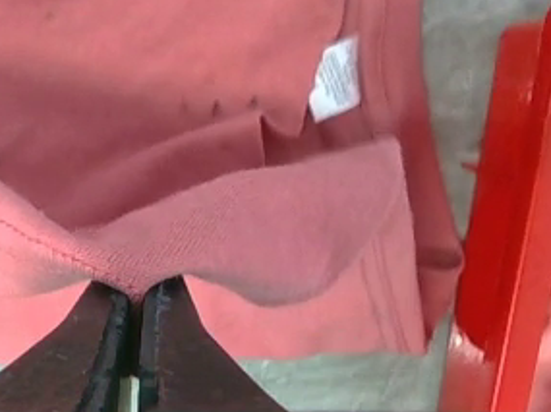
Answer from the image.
How far does the spot at pixel 198,89 lie from the point of view of this shot?
1: 48.2 cm
2: 12.4 cm
3: 19.5 cm
4: 30.6 cm
4
Looking at this photo, would you say the spot at pixel 147,202 is nearer to the camera than the spot at pixel 147,370?
1: Yes
2: No
2
Which one is closer up, the spot at pixel 521,55 or the spot at pixel 138,289?
1: the spot at pixel 521,55
2: the spot at pixel 138,289
2
From this vantage point, how far off is the spot at pixel 163,285?
1: 8.0 cm
2: 5.0 cm
3: 12.6 cm
3
camera to the spot at pixel 519,184 distance pls
1: 7.6 cm
2: 4.0 cm
3: 14.3 cm
4: 26.8 cm
4
Tell me the distance between the spot at pixel 138,289 and the spot at pixel 521,55.
1: 22.8 cm
2: 5.7 cm
3: 11.4 cm
1
